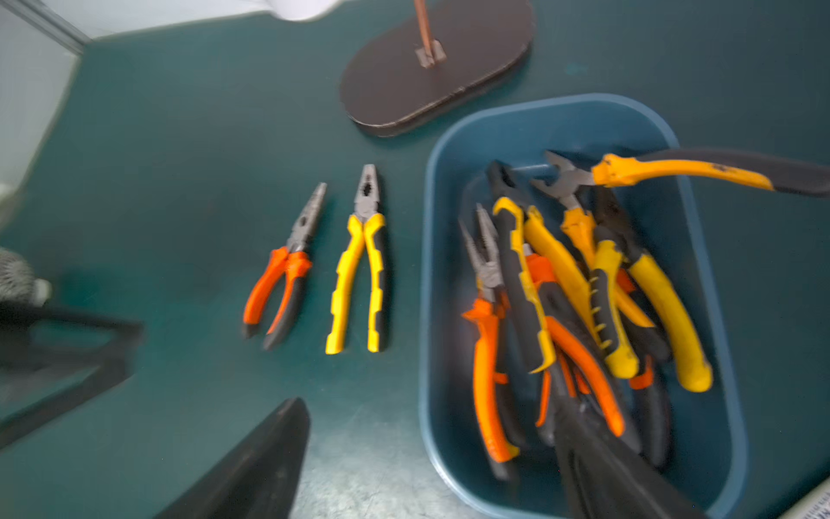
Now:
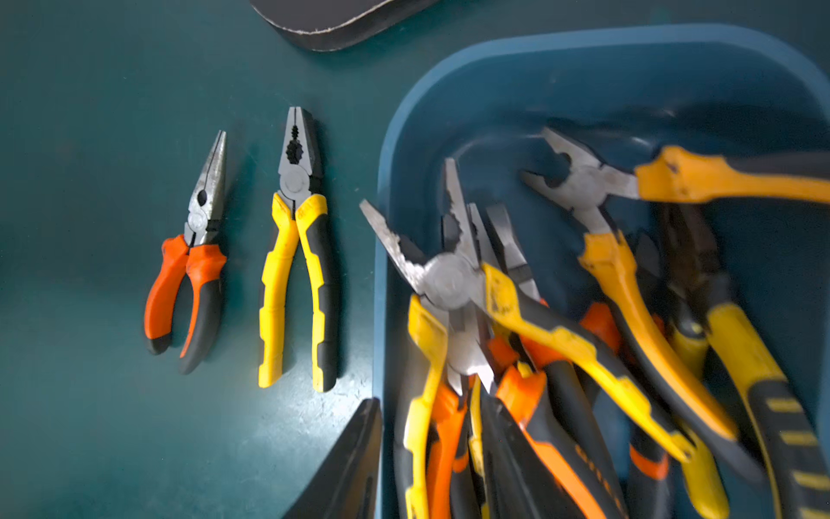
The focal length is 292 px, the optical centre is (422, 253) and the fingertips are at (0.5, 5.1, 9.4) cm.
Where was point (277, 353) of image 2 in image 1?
[343, 326]
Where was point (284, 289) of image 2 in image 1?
[351, 278]
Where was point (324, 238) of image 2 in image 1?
[383, 240]
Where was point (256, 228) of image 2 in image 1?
[333, 243]
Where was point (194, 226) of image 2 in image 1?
[294, 239]
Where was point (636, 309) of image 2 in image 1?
[592, 252]
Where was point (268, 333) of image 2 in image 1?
[338, 309]
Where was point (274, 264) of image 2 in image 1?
[347, 260]
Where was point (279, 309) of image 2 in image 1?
[347, 291]
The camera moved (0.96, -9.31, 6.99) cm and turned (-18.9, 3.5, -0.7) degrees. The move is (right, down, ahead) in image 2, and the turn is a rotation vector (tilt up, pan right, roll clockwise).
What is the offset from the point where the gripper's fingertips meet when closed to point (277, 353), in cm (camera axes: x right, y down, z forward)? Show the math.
Same point in image 1: (343, 326)
Lens distortion: small
Without the rotation = (343, 326) rotated by (18.9, -3.5, 0.7) degrees = (325, 227)
Disparity in y = 227 - 353 = -126 px
Pixels from centre = 227 - 253 = -26 px
Depth = (focal length * move down - pixels from centre * move ahead) / disparity = (292 * (-9.31) - (-26) * 6.99) / (-126) = (-2718.52 - (-181.74)) / (-126) = -2536.78 / (-126) = 20.1 cm
Right of the camera: about -10.1 cm
Down from the camera: about 6.4 cm
Offset = (right, down, depth) - fingertips = (-10.1, 6.4, 20.1) - (0.5, 5.1, 9.4) = (-10.6, 1.3, 10.7) cm
Between the fingers? no
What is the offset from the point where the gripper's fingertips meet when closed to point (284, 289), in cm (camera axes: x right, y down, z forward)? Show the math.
Same point in image 1: (351, 278)
Lens distortion: small
Without the rotation = (351, 278) rotated by (18.9, -3.5, 0.7) degrees = (330, 179)
Disparity in y = 179 - 289 = -110 px
Pixels from centre = 179 - 253 = -74 px
Depth = (focal length * move down - pixels from centre * move ahead) / disparity = (292 * (-9.31) - (-74) * 6.99) / (-110) = (-2718.52 - (-517.26)) / (-110) = -2201.26 / (-110) = 20.0 cm
Right of the camera: about -9.5 cm
Down from the camera: about 2.3 cm
Offset = (right, down, depth) - fingertips = (-9.5, 2.3, 20.0) - (0.5, 5.1, 9.4) = (-10.0, -2.8, 10.6) cm
Between the fingers? no
